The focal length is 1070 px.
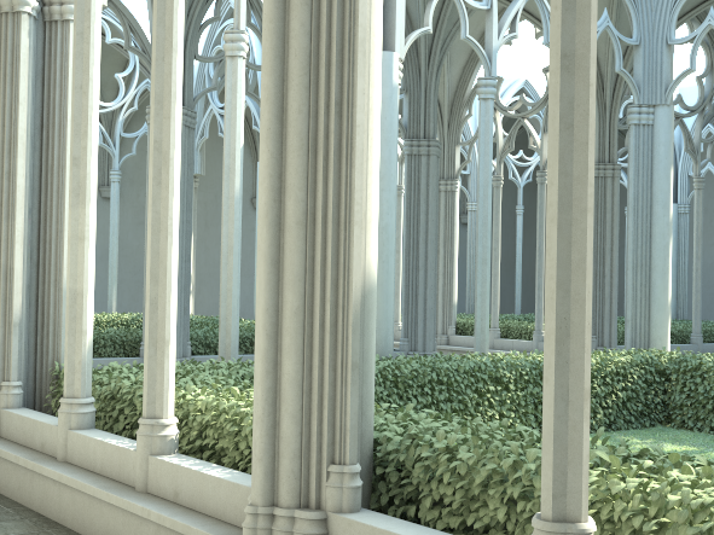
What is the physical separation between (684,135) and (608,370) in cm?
1163

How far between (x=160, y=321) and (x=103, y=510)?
4.04 ft

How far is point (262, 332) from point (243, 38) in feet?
19.0

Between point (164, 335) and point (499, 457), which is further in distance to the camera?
point (164, 335)

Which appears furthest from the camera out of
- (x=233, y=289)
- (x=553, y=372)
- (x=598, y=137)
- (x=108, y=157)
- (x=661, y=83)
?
(x=108, y=157)

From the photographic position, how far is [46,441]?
7.85m

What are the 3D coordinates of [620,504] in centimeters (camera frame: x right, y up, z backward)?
(102, -91, -414)

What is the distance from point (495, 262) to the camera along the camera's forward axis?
2282 cm

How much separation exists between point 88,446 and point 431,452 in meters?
2.89

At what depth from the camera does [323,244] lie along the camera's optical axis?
5.07 metres

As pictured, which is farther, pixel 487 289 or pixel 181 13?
pixel 487 289

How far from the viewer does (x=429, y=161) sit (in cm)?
1756

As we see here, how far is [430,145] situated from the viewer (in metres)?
17.5

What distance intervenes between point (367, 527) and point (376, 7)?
2.53 m

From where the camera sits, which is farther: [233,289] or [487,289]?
[487,289]

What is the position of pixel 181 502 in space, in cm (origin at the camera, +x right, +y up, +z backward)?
(-101, -135, -615)

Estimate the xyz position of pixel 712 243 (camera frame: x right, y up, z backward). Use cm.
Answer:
(1101, 75, -3321)

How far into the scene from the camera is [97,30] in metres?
7.70

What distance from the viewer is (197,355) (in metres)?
15.7

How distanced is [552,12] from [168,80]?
10.6 feet

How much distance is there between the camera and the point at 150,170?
6.61 metres

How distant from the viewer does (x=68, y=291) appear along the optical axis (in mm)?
7610

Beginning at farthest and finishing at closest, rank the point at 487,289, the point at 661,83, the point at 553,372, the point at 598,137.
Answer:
the point at 598,137
the point at 661,83
the point at 487,289
the point at 553,372
